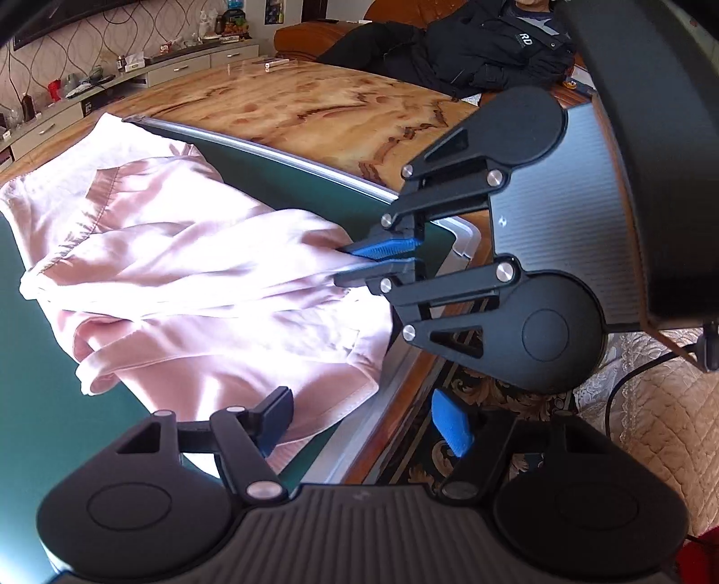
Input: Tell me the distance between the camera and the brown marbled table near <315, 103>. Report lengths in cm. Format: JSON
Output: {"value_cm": 49.1}
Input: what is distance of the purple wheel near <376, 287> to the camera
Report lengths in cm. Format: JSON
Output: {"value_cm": null}
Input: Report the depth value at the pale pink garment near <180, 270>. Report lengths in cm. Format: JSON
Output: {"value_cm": 17.9}
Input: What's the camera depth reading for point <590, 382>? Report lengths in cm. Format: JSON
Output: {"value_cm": 54.9}
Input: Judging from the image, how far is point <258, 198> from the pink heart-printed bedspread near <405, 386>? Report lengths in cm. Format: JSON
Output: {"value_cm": null}
